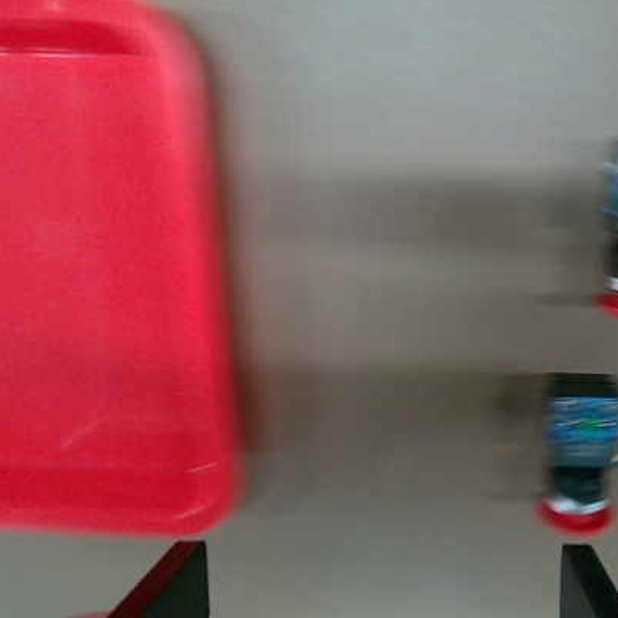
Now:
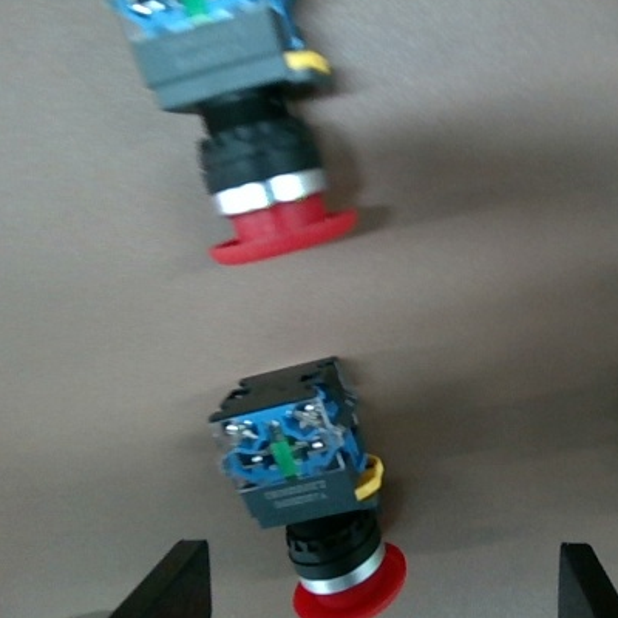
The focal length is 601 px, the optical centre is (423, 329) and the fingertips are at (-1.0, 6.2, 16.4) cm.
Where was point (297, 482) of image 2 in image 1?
[587, 443]
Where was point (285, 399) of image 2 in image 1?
[604, 394]
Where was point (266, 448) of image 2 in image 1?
[579, 420]
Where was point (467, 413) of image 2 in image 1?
out of view
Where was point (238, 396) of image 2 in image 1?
[565, 384]
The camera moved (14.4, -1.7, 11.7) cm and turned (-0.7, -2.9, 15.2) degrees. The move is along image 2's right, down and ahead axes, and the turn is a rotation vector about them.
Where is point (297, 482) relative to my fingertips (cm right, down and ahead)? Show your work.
Match in image 1: (587, 443)
Lens distortion: small
With the camera's turn undone = (587, 443) rotated by (0.7, 2.9, -15.2) degrees = (643, 386)
Disparity in x = 643 − 297 = 346 px
Pixels from centre = 643 − 423 = 220 px
Depth = (focal length × move right − pixels from centre × move ahead) ÷ disparity = (601 × 14.4 − 220 × 11.7) ÷ 346 = (8654.4 − 2574) ÷ 346 = 6080.4 ÷ 346 = 17.6 cm
Right of the camera = (x − centre x) × depth ÷ focal length = (297 − 423) × 17.6 ÷ 601 = -3.7 cm
Down from the camera = (y − centre y) × depth ÷ focal length = (482 − 329) × 17.6 ÷ 601 = 4.5 cm
Offset = (right, down, depth) − fingertips = (-3.7, 4.5, 17.6) − (-1.0, 6.2, 16.4) = (-2.7, -1.7, 1.2) cm
Would the fingertips close on that exact spot? maybe
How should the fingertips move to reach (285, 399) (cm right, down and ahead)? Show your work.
Match in image 1: (604, 394)
Lens distortion: small
With the camera's turn undone = (604, 394) rotated by (0.7, 2.9, -15.2) degrees = (647, 333)
Disparity in x = 647 − 285 = 362 px
Pixels from centre = 647 − 423 = 224 px
Depth = (focal length × move right − pixels from centre × move ahead) ÷ disparity = (601 × 14.4 − 224 × 11.7) ÷ 362 = (8654.4 − 2620.8) ÷ 362 = 6033.6 ÷ 362 = 16.7 cm
Right of the camera = (x − centre x) × depth ÷ focal length = (285 − 423) × 16.7 ÷ 601 = -3.8 cm
Down from the camera = (y − centre y) × depth ÷ focal length = (399 − 329) × 16.7 ÷ 601 = 1.9 cm
Offset = (right, down, depth) − fingertips = (-3.8, 1.9, 16.7) − (-1.0, 6.2, 16.4) = (-2.8, -4.3, 0.3) cm
Would the fingertips close on that exact spot? no
